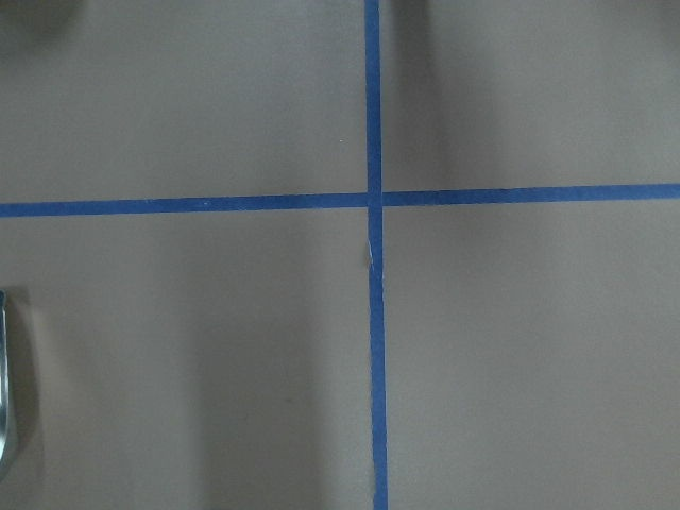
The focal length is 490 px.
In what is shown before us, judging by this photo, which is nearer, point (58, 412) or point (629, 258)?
point (629, 258)

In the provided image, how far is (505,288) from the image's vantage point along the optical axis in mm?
334

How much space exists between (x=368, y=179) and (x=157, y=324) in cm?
18.0

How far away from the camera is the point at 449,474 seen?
0.336 metres

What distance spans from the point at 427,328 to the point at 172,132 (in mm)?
225

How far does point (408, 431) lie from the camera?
33.8 centimetres

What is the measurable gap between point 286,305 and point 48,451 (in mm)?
203

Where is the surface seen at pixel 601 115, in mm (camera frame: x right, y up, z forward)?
(175, 93, 329)

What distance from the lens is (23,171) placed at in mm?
353

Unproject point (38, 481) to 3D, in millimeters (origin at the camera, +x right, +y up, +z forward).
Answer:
(-219, -165, 353)

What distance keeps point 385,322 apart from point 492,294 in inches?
2.96

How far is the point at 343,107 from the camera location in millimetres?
339

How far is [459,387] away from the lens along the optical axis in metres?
0.336

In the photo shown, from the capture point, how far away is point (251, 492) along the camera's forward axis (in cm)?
34.5

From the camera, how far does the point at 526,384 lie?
0.333 meters

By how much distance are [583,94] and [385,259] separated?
0.570 ft

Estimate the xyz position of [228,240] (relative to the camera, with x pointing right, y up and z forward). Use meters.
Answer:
(-0.079, 0.009, 0.345)

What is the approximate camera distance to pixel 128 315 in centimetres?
34.9

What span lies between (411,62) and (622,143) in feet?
0.497
